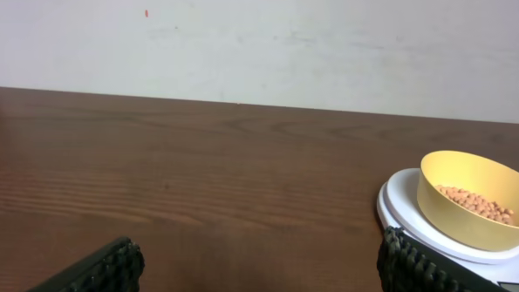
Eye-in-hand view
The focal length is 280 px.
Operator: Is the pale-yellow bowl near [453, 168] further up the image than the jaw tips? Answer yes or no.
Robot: Yes.
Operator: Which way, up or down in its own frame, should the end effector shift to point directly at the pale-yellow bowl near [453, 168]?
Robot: down
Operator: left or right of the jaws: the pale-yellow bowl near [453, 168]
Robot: right
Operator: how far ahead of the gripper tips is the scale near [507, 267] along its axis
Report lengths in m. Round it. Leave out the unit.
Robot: 0.12
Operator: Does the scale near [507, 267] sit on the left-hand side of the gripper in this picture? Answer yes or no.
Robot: No.
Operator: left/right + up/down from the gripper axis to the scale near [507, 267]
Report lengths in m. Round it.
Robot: right: 0.24 and down: 0.15
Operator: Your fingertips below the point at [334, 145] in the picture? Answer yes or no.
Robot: Yes.
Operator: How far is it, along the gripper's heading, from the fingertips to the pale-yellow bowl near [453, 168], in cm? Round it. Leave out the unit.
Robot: 22
